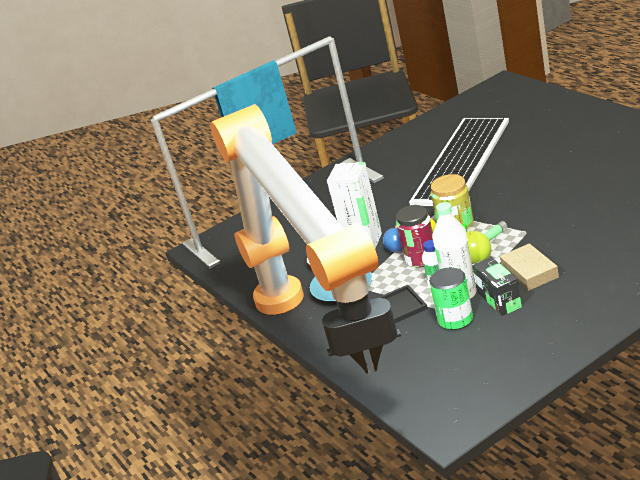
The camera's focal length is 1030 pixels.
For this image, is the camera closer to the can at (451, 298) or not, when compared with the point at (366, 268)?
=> nope
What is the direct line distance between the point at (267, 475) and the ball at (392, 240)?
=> Straight line: 1.11 m.
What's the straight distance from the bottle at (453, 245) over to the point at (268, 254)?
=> 0.40 m or so.
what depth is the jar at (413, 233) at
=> Approximately 2.26 m.
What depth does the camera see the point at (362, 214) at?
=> I'd say 2.37 m.
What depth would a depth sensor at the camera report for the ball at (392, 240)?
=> The camera is 2.35 m from the ball at (392, 240).
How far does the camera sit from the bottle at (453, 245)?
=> Looks like 2.10 m.
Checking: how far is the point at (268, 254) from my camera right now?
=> 2.22 m from the camera.
